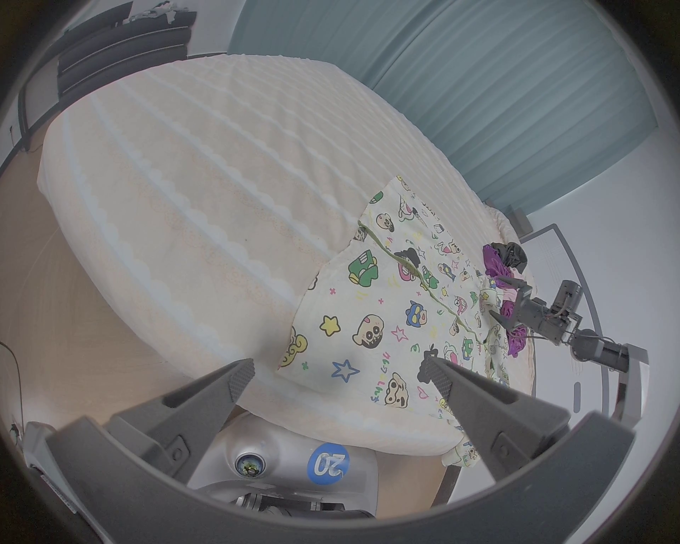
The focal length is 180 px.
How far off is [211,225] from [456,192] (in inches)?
36.38

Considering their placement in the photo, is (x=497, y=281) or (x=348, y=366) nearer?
(x=348, y=366)

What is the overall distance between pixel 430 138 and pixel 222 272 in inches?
64.85

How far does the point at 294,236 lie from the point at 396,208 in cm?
21.7

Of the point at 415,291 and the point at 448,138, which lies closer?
the point at 415,291

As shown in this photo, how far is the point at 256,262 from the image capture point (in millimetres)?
176

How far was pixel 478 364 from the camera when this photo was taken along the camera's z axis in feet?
1.043

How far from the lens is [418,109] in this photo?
1.005 meters

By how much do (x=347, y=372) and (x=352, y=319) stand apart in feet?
0.189

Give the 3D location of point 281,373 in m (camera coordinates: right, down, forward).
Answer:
(-0.053, 0.094, 0.153)

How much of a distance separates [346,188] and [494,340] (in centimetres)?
51.3

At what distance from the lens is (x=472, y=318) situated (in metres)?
0.363

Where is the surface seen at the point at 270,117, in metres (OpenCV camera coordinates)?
(-0.129, -0.294, 0.274)

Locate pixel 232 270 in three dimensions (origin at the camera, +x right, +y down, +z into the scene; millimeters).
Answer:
(-101, -2, 161)

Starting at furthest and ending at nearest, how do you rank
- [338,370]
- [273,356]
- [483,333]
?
1. [483,333]
2. [338,370]
3. [273,356]

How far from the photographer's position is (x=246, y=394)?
0.455 feet

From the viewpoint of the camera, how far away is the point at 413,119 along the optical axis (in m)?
1.081

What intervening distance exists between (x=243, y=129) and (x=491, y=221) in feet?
4.458

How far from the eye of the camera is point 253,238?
0.183m

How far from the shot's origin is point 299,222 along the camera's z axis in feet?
0.730

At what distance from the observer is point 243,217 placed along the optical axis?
186mm

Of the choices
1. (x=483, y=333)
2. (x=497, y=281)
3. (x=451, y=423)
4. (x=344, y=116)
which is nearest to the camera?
(x=451, y=423)

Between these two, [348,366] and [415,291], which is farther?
[415,291]
